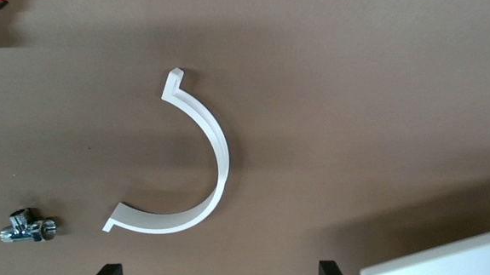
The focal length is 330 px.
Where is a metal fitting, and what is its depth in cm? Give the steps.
Pixel: (26, 226)
Endpoints: (27, 208), (28, 239)
Size in pixels = sqrt((28 - 27)**2 + (239 - 208)**2) = 31 px
Actual size ~ 3.6 cm
Distance = focal length * actual size / size in pixels = 330 * 3.6 / 31 = 38.3 cm
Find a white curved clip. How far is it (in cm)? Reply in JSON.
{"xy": [222, 161], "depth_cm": 31.3}
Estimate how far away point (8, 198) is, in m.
0.377
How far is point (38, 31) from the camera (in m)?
0.298
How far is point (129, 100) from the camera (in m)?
0.317
